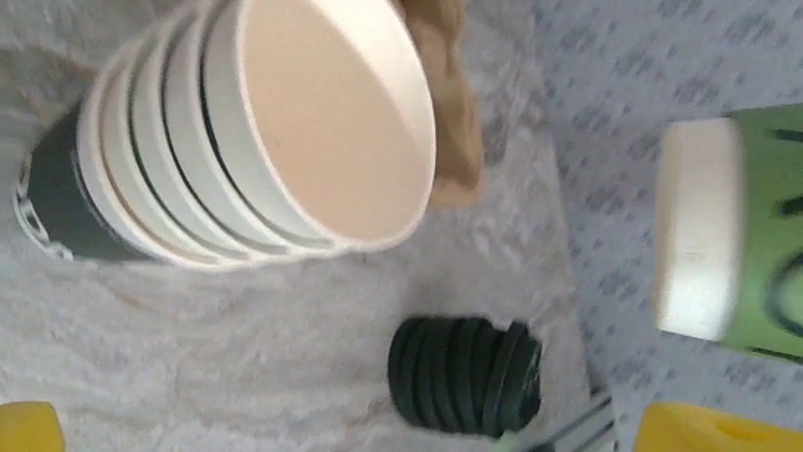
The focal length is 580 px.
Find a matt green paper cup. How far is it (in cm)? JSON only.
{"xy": [730, 190], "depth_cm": 13.7}
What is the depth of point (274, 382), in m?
0.356
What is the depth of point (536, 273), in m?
0.661
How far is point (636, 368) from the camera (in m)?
0.755
